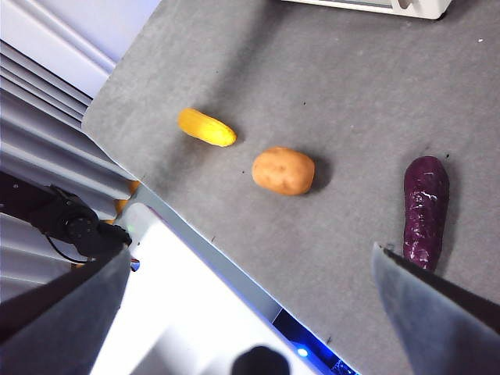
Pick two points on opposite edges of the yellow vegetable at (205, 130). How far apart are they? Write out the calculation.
Real size ≈ 3.9 cm
Edge pixels: (201, 139), (211, 118)
Apparent size = √((211 - 201)² + (139 - 118)²) = 23 px
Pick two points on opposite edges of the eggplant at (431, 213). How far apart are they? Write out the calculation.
Real size ≈ 4.1 cm
Edge pixels: (406, 213), (446, 213)
Apparent size = 446 - 406 = 40 px
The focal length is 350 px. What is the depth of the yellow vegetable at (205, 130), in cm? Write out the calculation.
Depth = focal length · real size / apparent size = 350 · 3.9 / 23 = 59.3 cm
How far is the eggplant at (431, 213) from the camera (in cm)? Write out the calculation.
Depth = focal length · real size / apparent size = 350 · 4.1 / 40 = 35.9 cm
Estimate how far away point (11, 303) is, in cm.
7.4
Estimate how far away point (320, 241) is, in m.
0.448
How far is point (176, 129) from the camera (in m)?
0.669
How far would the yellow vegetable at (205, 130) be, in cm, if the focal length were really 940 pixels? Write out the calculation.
Depth = focal length · real size / apparent size = 940 · 3.9 / 23 = 159.4 cm
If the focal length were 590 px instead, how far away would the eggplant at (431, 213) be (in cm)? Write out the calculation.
Depth = focal length · real size / apparent size = 590 · 4.1 / 40 = 60.5 cm
